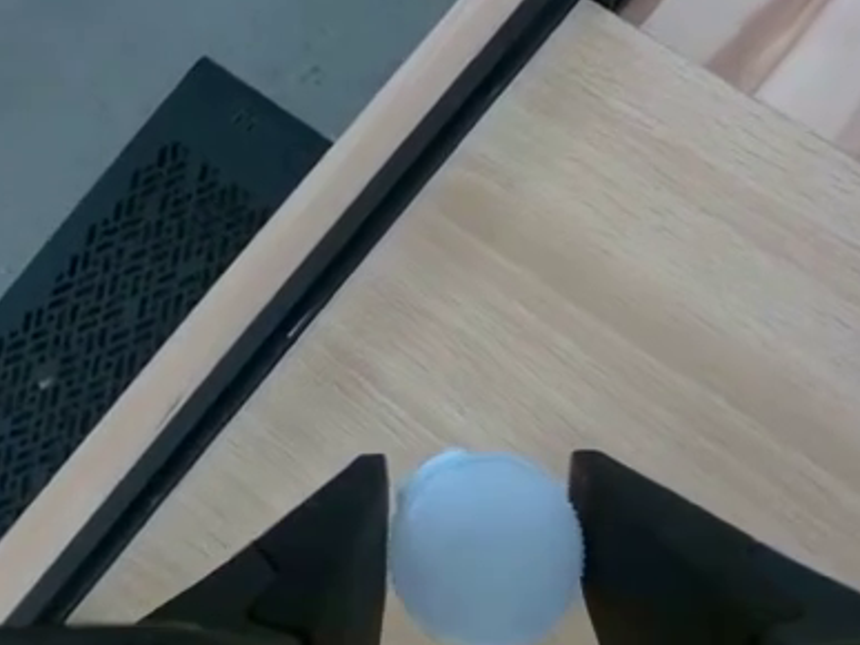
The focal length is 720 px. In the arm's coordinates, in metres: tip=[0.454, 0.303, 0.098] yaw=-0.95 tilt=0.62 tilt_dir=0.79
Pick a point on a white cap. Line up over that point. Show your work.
White cap: at (487, 552)
Spot straight below the gripper: (478, 486)
Error right in the image: about 0.002 m
Error up in the image: about -0.010 m
Image right, in the arm's axes = (cos(yaw), sin(yaw)) = (cos(-0.95), sin(-0.95)) = (0.582, -0.813)
Image up, in the arm's axes = (-sin(yaw), cos(yaw)) = (0.813, 0.582)
Move = error right * image right + error up * image up = 0.002 * (0.582, -0.813) + (-0.010) * (0.813, 0.582) = (-0.007, -0.007) m
Goal = tip + move = (0.454, 0.303) + (-0.007, -0.007) = (0.447, 0.296) m
Distance to move = sqrt((-0.007)^2 + (-0.007)^2) = 0.010 m
Lined up before the move (within 0.02 m)? 0.010 < 0.02, so yes
